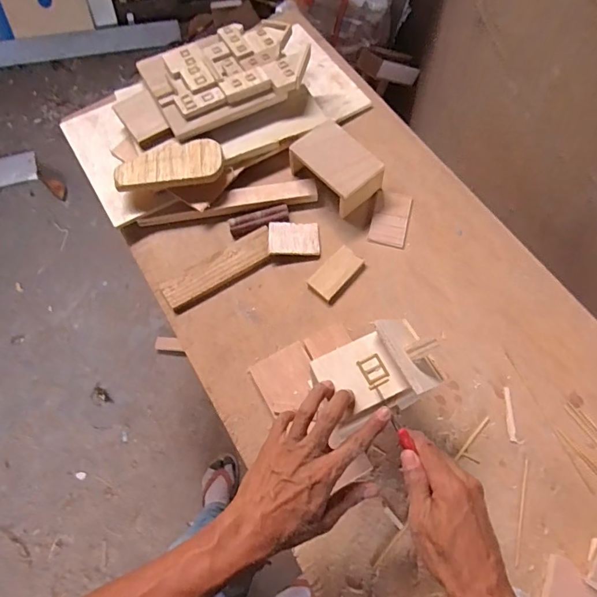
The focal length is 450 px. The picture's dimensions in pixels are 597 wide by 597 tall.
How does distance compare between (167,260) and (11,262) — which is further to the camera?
(11,262)

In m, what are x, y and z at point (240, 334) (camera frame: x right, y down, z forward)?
(-0.087, 0.053, 0.671)

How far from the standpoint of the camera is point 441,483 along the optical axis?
395 millimetres

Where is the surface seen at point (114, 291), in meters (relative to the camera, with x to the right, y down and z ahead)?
(-0.646, -0.025, 1.566)

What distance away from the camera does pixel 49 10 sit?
2.19 m

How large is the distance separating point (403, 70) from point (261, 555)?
1.52 m

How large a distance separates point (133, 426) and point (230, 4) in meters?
1.97

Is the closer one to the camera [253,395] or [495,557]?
[495,557]

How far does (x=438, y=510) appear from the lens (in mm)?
387

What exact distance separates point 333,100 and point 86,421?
1.18 meters

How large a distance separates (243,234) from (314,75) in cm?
36.7

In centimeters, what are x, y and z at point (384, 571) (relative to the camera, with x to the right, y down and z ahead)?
(10.4, 32.9, 53.9)

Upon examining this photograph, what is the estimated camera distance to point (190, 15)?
225.6 centimetres

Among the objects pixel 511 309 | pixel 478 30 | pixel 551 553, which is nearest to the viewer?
pixel 551 553

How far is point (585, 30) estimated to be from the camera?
869 mm

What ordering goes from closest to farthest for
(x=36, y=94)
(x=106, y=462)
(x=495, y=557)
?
(x=495, y=557) → (x=106, y=462) → (x=36, y=94)

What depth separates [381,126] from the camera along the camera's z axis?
81.5cm

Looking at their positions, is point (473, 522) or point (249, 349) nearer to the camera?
point (473, 522)

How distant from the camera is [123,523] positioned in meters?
1.31

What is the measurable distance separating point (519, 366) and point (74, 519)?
131.5 cm

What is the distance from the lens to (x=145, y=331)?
4.843 feet

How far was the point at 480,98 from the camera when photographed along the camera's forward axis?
1.14m

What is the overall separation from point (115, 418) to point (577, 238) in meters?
1.35
